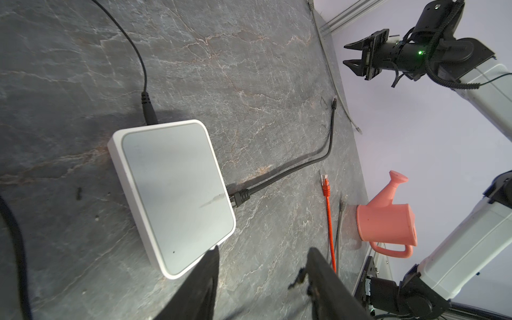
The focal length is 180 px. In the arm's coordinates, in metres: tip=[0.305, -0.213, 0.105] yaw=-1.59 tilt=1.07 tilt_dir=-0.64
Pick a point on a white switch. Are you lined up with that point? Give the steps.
White switch: pixel (171, 194)
Spot straight below the gripper: (191, 249)
Offset right in the picture ≈ -0.021 m
Offset up in the picture ≈ 0.038 m
Picture right, in the arm's axes = (cos(yaw), sin(yaw)) = (cos(-1.59), sin(-1.59)) = (-0.019, -1.000)
Picture up, in the arm's axes = (-sin(yaw), cos(yaw)) = (1.000, -0.019)
Move = offset right · picture right + offset up · picture up = -0.021 · (-0.019, -1.000) + 0.038 · (1.000, -0.019) = (0.038, 0.020) m
Target = tip + move = (0.305, -0.213) + (0.038, 0.020) = (0.343, -0.193) m
Length of the move = √(0.038² + 0.020²) = 0.043 m
Lined up (within 0.02 m)? 0.043 ≥ 0.02, so no
